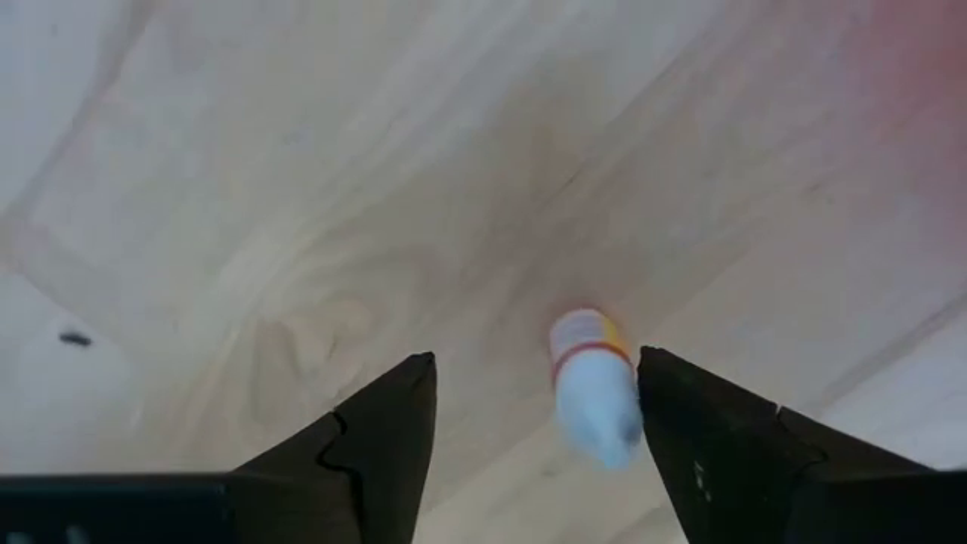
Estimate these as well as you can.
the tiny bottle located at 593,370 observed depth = 4 inches
